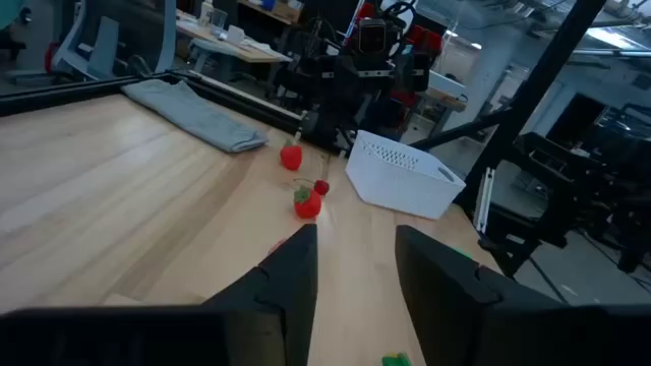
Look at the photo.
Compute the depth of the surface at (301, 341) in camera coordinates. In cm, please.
8 cm
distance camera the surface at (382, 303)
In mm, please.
360 mm
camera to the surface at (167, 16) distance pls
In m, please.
1.53 m
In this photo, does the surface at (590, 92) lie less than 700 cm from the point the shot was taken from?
yes
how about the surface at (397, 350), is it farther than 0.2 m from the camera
yes
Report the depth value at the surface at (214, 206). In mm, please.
397 mm
